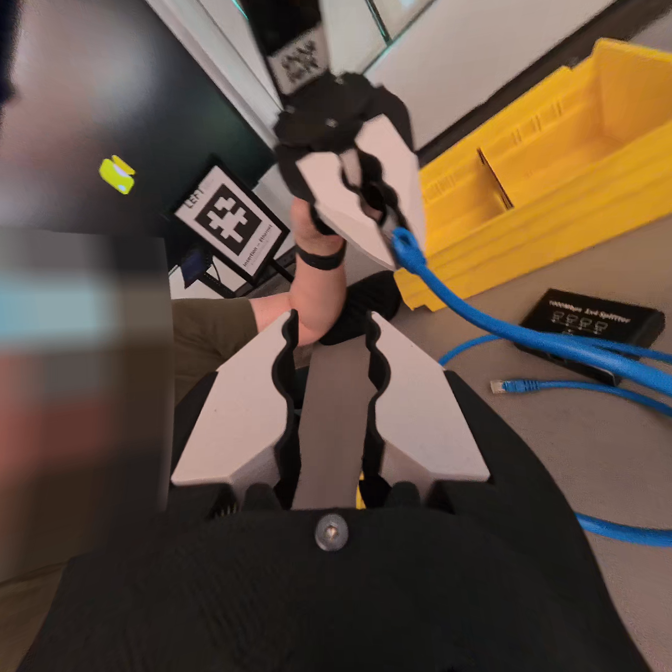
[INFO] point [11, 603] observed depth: 25 cm.
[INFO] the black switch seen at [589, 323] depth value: 24 cm.
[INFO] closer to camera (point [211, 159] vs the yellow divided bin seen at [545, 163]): The yellow divided bin seen at [545, 163].
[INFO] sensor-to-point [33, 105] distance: 120 cm.
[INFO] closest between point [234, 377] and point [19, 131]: Point [234, 377].
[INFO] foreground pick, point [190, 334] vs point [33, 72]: Point [190, 334].
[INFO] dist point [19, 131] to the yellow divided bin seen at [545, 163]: 206 cm.
